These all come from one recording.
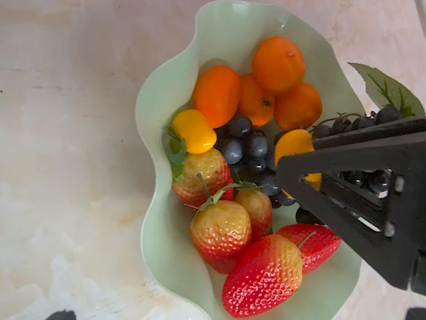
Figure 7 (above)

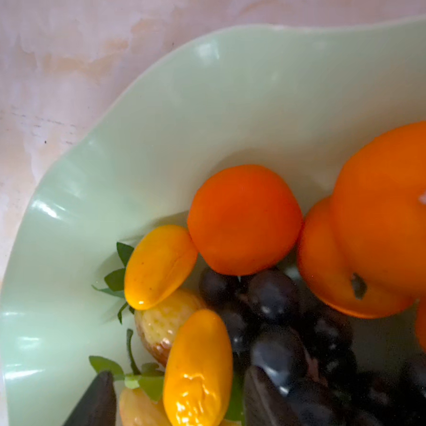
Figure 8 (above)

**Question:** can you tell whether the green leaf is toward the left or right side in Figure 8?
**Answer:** left

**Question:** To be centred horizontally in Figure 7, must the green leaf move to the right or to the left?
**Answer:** left

